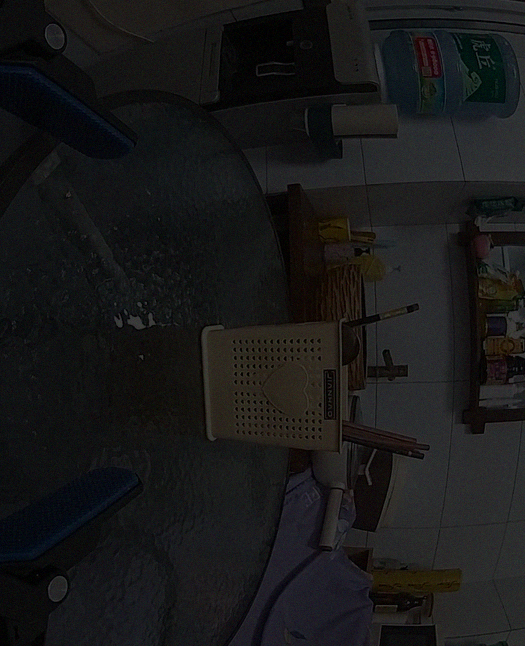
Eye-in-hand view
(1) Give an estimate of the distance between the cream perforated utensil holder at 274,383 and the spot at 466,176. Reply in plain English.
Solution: Measured in 3D, the distance from the cream perforated utensil holder at 274,383 to the spot at 466,176 is 92.7 centimeters.
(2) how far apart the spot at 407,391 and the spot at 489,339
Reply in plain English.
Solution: The straight-line distance between the spot at 407,391 and the spot at 489,339 is 35.8 centimeters.
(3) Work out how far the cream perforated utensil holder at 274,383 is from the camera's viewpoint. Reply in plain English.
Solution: The cream perforated utensil holder at 274,383 has a depth from the camera of 40.2 centimeters.
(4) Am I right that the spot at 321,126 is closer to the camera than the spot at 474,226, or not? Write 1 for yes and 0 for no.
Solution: 1
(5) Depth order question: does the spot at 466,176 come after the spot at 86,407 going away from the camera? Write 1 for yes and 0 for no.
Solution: 1
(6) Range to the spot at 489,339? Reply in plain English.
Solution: Along the camera's viewing axis, the spot at 489,339 is 119.4 centimeters out.
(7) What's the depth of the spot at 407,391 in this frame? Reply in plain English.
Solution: The spot at 407,391 has a depth from the camera of 134.6 centimeters.
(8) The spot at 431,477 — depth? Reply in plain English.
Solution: The depth of the spot at 431,477 is 129.6 centimeters.
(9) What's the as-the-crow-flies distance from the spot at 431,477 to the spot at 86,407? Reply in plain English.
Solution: Measured in 3D, the distance from the spot at 431,477 to the spot at 86,407 is 140.2 centimeters.
